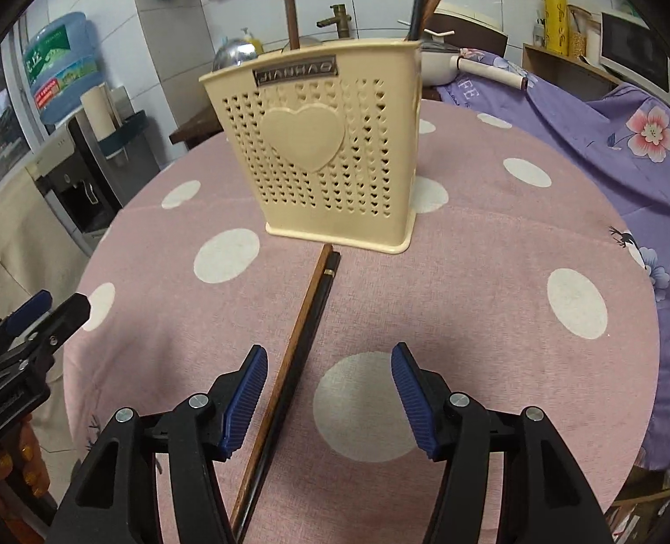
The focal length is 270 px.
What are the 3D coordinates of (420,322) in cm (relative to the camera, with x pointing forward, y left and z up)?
(17.0, -5.6, -3.3)

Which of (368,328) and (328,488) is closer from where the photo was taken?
(328,488)

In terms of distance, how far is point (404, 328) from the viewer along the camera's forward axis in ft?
0.556

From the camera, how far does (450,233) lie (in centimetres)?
21.7

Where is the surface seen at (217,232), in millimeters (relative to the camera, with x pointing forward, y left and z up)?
(265, 124, 42)

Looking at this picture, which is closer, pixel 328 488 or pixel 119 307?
pixel 328 488

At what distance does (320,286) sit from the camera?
0.638 feet

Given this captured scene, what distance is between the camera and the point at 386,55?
9.7 centimetres

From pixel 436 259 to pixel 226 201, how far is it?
246 millimetres

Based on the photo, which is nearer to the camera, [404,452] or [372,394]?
[404,452]

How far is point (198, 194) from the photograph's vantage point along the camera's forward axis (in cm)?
32.9

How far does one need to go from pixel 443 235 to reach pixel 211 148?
0.450 m

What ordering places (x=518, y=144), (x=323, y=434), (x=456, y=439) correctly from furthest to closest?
1. (x=518, y=144)
2. (x=323, y=434)
3. (x=456, y=439)

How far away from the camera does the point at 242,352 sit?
174 millimetres

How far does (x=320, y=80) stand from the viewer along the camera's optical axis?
0.118 metres

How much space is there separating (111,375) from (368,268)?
0.815ft

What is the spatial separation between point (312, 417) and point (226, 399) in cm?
8.0

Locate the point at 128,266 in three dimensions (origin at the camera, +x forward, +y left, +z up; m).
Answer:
(0.259, 0.251, 0.009)

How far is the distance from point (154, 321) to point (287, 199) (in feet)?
0.530

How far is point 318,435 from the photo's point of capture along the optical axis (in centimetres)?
13.3

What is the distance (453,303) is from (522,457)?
5.27 inches

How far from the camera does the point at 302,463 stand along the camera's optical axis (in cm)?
12.3

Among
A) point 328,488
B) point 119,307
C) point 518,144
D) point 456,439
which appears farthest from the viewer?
point 518,144
